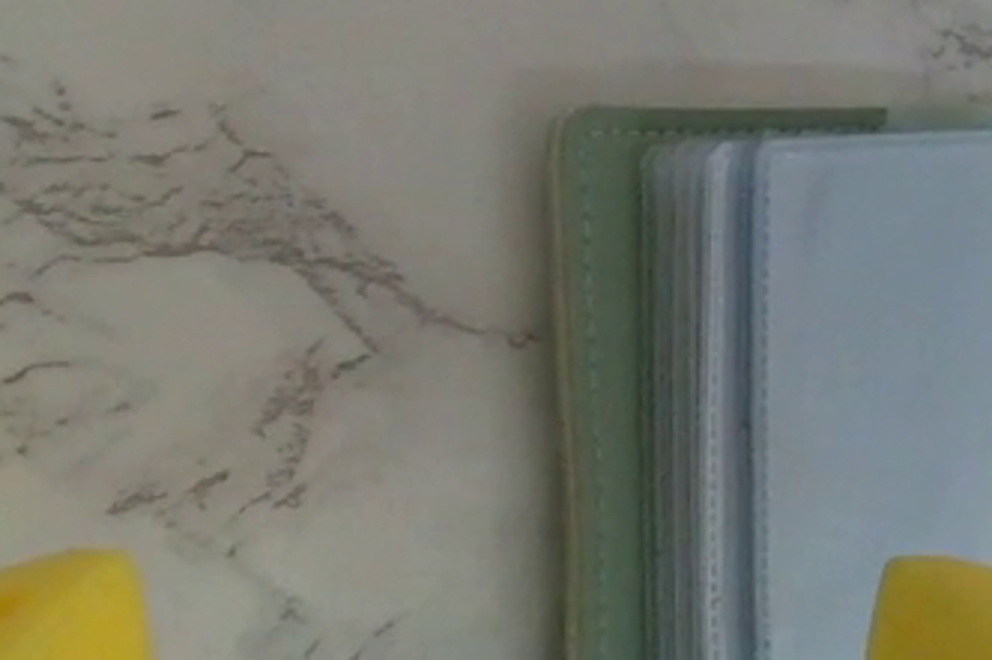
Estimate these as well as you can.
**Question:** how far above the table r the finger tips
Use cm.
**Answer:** 4.3 cm.

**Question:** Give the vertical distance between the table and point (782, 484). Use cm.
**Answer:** 1.7 cm.

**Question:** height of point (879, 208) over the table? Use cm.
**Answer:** 1.7 cm.

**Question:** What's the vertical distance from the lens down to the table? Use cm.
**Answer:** 12.4 cm.

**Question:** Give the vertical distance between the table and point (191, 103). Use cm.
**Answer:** 0.0 cm.

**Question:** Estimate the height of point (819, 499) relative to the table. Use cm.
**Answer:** 1.7 cm.

